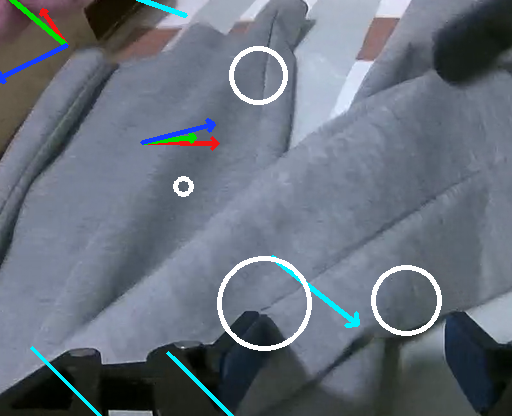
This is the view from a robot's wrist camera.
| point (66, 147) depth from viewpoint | 40.3 cm |
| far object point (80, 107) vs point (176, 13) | Point (176, 13) |
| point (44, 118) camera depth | 40.6 cm |
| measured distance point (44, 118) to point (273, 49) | 21.4 cm |
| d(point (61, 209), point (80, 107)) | 11.0 cm |
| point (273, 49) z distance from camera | 37.5 cm |
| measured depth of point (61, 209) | 35.8 cm |
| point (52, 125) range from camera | 40.5 cm |
